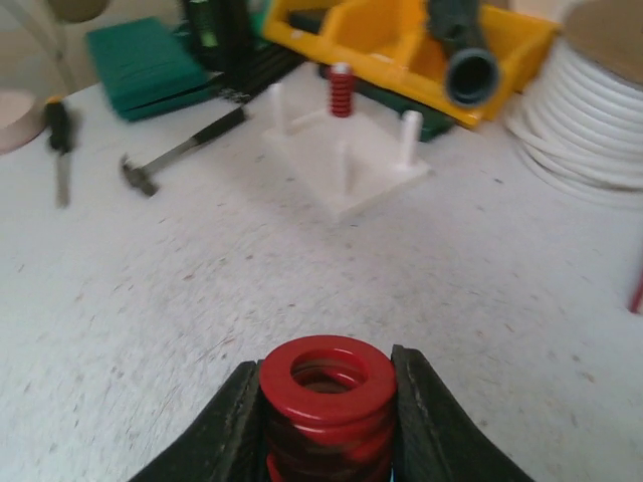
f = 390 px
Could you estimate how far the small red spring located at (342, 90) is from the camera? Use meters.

0.43 m.

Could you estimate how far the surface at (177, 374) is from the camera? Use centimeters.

Somewhere near 28 cm.

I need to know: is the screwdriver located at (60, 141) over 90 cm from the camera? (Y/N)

N

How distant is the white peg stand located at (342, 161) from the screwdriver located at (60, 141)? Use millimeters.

It comes to 343 mm.

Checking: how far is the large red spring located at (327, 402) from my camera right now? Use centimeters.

About 8 cm from the camera.

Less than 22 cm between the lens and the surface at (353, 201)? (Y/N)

N

